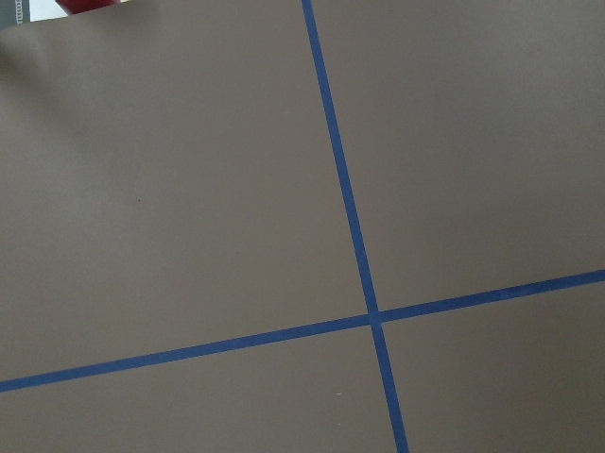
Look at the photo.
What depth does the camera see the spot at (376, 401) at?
15.4 inches.
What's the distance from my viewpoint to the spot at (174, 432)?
15.9 inches.
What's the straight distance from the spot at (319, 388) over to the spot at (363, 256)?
5.0 inches.
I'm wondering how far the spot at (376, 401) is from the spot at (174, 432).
7.4 inches.
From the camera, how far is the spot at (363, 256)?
16.5 inches.
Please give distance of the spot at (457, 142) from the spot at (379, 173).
3.2 inches.
